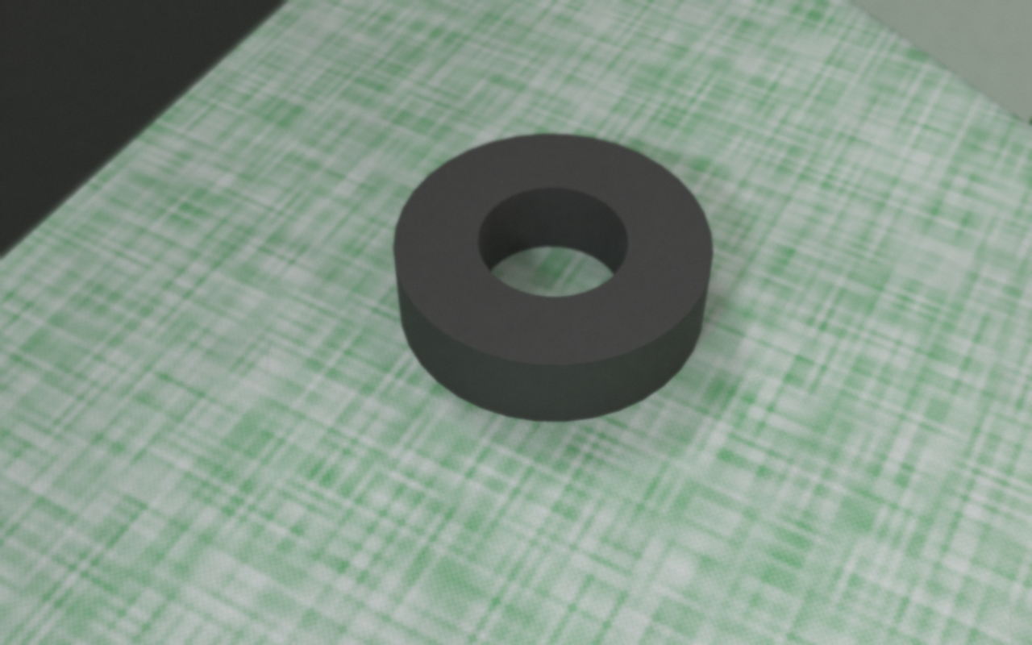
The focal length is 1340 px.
Determine whether the roll of tape is wider than 3 cm. Reply YES or NO. Answer: YES
What depth would a depth sensor at the camera report for the roll of tape? Use a full sentence. Answer: The distance from the camera to the roll of tape is 26.6 cm.
